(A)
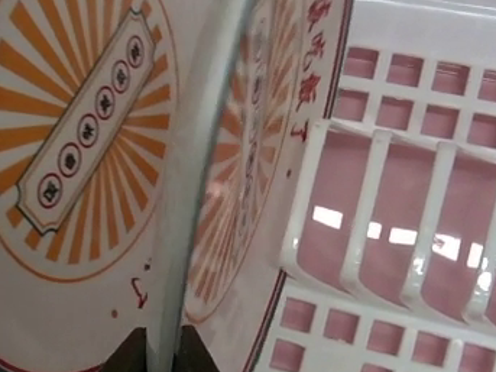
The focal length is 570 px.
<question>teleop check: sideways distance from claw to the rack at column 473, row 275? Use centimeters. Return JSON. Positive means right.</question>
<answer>{"right_cm": 13.0}</answer>
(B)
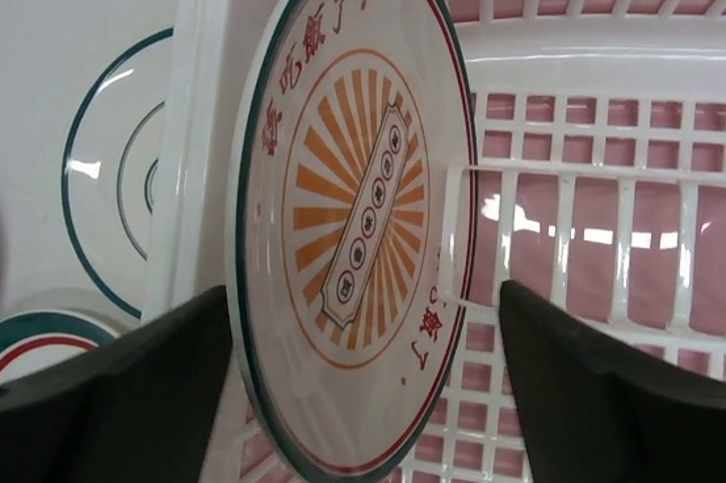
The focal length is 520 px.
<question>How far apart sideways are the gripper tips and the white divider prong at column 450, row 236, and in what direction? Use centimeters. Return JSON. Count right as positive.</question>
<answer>{"right_cm": 3.7}</answer>
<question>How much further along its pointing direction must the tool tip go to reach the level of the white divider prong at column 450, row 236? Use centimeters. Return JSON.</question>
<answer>{"value_cm": 7.5}</answer>
